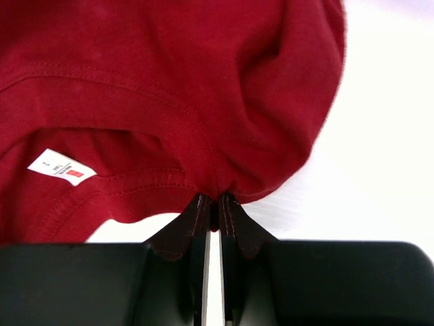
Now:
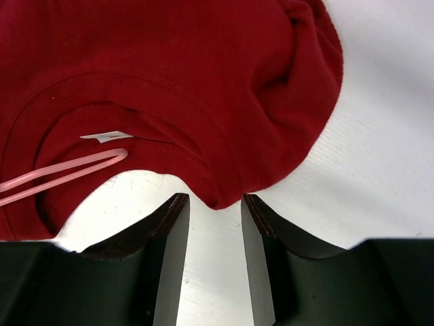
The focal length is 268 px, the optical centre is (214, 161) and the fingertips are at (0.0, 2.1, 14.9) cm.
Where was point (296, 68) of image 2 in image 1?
[289, 31]
